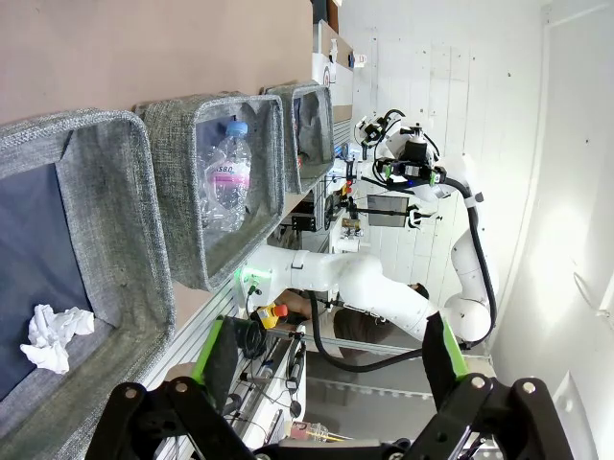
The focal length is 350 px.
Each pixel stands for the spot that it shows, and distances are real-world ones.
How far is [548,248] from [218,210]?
308.1 centimetres

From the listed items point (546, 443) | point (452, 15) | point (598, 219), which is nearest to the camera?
point (546, 443)

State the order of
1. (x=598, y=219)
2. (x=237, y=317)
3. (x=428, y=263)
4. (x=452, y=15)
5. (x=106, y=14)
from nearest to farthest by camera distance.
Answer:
(x=106, y=14) < (x=237, y=317) < (x=598, y=219) < (x=452, y=15) < (x=428, y=263)

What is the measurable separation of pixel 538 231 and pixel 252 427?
309.0 centimetres

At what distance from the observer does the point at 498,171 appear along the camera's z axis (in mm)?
3042

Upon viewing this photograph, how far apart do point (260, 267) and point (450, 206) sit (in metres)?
2.840

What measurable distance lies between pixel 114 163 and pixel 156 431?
234 mm

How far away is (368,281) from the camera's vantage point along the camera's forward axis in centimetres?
87.9

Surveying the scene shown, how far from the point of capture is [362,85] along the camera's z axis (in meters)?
3.148

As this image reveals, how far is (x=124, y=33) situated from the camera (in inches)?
11.12

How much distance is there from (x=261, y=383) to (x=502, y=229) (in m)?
3.094

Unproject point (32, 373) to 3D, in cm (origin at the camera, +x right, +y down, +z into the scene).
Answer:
(-24.3, 12.0, 21.3)

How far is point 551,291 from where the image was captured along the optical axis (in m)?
2.429

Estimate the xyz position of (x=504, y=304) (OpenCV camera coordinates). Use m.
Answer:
(2.175, 0.780, 3.447)

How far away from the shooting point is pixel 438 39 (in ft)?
9.066

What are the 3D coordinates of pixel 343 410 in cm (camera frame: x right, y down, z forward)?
(29.9, 159.3, 286.7)

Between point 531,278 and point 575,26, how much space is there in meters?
2.368

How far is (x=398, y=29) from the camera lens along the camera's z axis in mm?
2834

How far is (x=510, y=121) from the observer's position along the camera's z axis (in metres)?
2.832

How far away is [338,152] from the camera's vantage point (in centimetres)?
219.3

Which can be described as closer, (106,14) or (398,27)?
(106,14)

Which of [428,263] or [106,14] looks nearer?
[106,14]
